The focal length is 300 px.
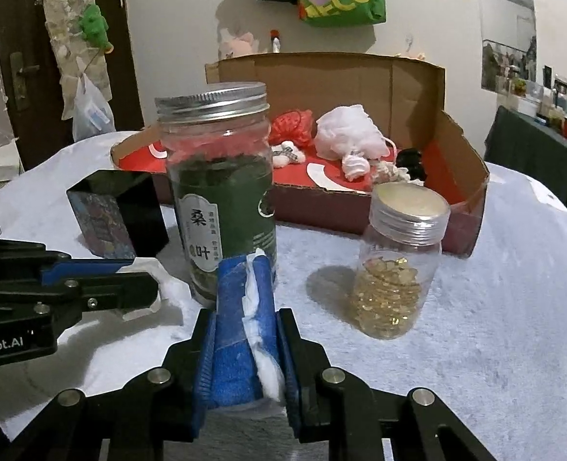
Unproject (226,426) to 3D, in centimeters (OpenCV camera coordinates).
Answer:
(-2.4, 9.1, 11.5)

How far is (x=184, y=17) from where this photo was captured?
1.16m

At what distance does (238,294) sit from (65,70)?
4.657ft

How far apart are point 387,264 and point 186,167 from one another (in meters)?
0.11

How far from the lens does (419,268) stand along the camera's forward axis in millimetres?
134

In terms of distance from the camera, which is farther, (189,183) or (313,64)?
(313,64)

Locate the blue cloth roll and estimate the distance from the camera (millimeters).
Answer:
(239, 320), 111 millimeters

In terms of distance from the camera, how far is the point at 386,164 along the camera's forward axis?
0.28m

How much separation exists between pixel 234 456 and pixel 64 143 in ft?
4.71

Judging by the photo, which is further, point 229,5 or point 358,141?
point 229,5

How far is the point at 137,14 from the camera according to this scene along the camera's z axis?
118.2 centimetres

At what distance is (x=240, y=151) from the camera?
0.13 m

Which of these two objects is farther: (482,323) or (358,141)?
(358,141)

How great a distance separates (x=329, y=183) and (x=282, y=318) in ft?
0.74

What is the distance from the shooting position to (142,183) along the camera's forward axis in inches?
7.89

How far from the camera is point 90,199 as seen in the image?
0.19m

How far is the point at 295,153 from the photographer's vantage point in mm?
358

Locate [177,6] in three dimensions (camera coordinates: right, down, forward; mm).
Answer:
(-485, -1144, 1124)
